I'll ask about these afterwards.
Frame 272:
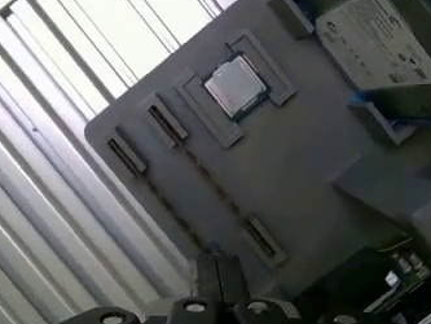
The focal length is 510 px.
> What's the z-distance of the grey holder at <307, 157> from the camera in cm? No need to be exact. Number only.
37
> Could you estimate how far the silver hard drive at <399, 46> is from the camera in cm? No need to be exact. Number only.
27
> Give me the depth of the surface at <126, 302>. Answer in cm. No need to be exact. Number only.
38
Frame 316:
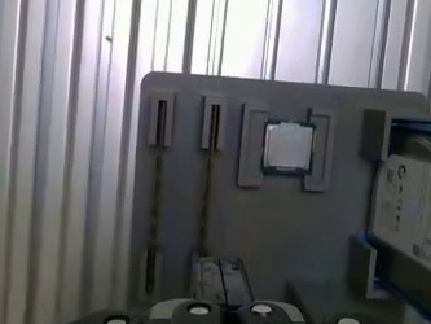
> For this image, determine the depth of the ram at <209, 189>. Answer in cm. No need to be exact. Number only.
37
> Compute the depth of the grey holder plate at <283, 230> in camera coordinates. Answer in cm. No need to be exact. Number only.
38
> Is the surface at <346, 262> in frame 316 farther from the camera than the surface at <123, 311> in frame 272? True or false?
true
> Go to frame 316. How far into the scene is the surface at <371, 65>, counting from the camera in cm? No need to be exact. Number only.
38
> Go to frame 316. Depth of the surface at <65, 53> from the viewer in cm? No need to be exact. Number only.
36
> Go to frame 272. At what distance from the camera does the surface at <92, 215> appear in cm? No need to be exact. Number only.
37
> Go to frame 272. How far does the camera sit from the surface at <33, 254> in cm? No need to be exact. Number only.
38
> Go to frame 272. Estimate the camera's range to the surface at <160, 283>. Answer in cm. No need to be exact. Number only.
39
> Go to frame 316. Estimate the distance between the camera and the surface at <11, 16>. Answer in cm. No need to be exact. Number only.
35
